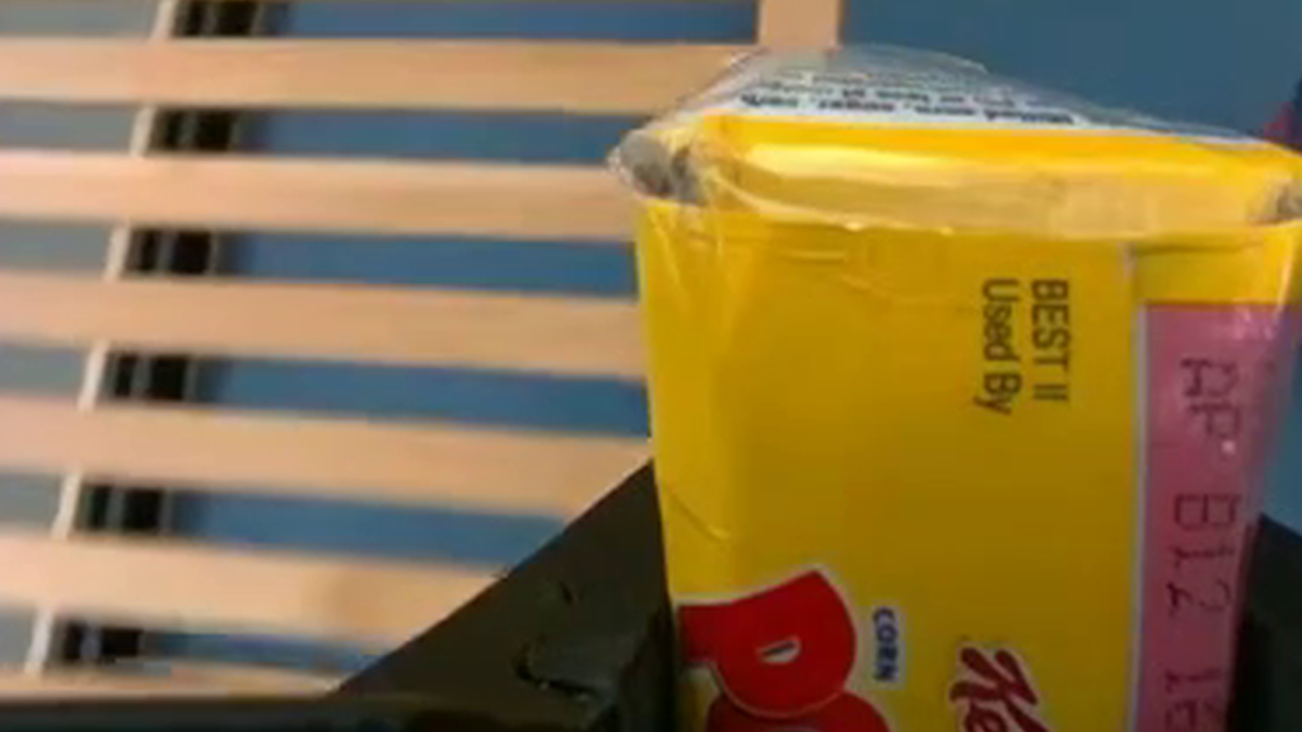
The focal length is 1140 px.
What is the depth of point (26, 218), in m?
0.24
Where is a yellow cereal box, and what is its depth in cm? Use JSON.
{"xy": [978, 271], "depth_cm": 6.4}
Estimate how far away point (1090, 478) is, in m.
0.07
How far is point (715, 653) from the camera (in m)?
0.07
